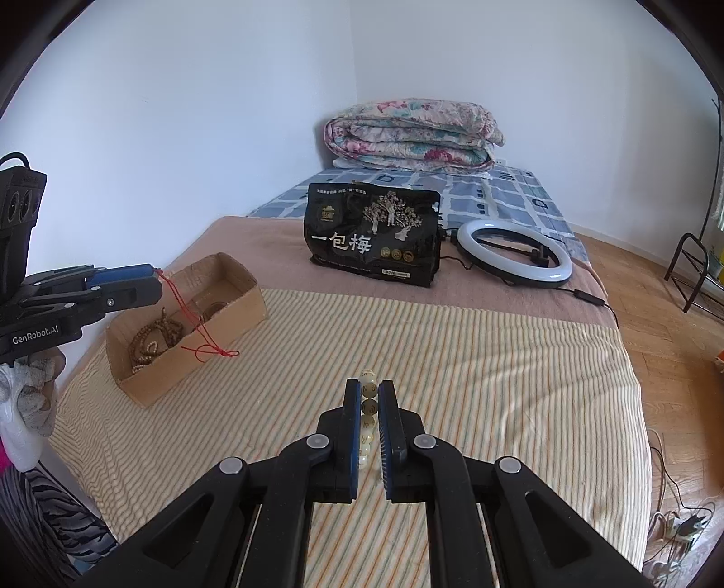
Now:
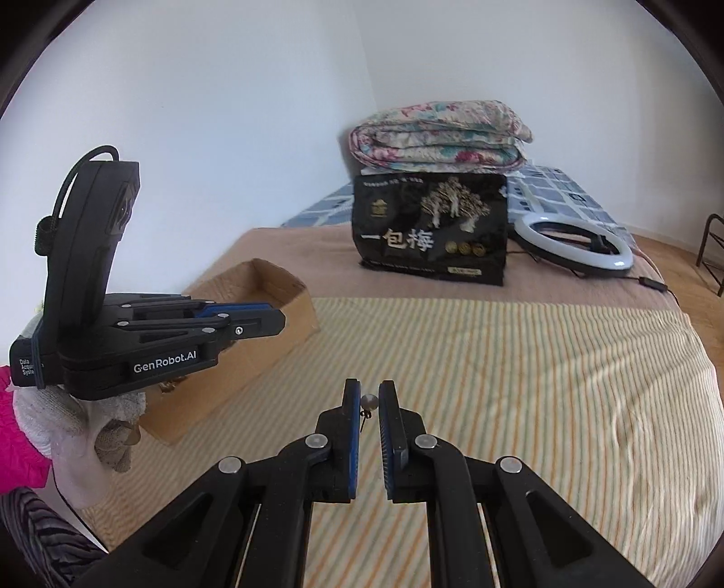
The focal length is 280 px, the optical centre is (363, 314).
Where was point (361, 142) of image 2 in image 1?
[335, 134]
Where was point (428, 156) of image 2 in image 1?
[398, 151]
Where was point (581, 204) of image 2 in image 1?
[541, 210]
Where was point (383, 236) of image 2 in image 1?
[329, 238]
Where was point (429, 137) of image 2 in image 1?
[401, 134]
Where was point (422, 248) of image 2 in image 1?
[361, 250]
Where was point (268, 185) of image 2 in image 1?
[241, 175]
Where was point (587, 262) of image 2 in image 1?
[517, 273]
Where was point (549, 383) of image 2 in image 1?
[446, 378]
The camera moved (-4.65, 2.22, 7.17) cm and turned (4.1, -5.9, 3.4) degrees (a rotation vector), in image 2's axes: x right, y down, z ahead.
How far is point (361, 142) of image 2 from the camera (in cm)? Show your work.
Same point in image 1: (335, 134)
Lens distortion: too large to triangulate
Estimated depth: about 100.4 cm
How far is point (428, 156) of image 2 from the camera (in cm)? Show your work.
Same point in image 1: (398, 151)
Lens distortion: too large to triangulate
Estimated depth: about 96.6 cm
